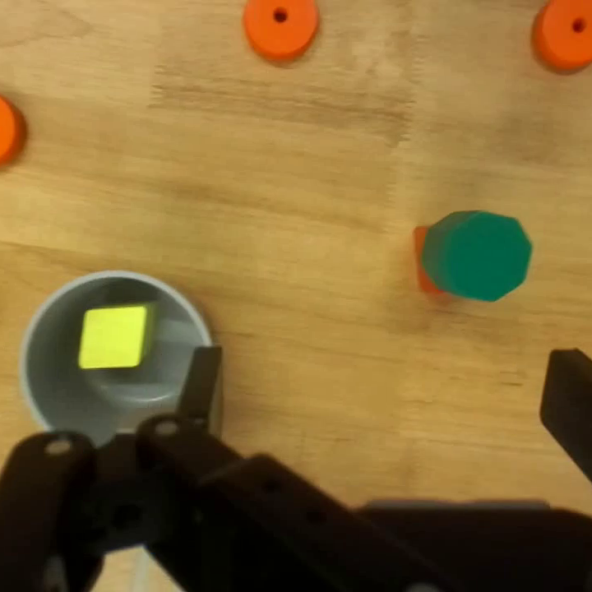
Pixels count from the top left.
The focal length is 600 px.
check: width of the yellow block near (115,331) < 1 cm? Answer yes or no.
no
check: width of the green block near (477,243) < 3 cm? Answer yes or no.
no
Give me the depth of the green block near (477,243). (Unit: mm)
approx. 251 mm
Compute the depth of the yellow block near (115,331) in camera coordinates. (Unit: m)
approx. 0.284 m
